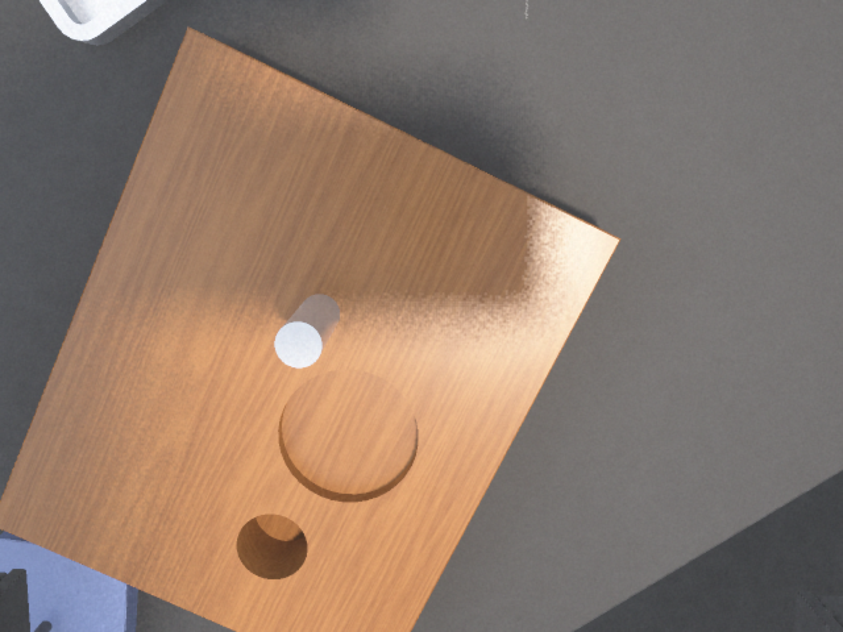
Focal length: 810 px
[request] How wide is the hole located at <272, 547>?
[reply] 1in.
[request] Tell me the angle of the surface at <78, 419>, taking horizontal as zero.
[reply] 0°.
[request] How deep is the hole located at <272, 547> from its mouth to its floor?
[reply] 1in.
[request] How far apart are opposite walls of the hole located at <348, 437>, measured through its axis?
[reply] 2in.
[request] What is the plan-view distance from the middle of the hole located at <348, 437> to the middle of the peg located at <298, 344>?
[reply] 2in.
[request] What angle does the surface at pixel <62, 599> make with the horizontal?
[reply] 0°.
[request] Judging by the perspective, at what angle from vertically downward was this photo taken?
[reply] 12°.
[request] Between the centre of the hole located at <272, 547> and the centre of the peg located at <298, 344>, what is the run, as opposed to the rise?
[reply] 3in.
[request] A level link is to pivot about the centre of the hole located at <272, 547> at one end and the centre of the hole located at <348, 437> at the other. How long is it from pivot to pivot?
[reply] 2in.
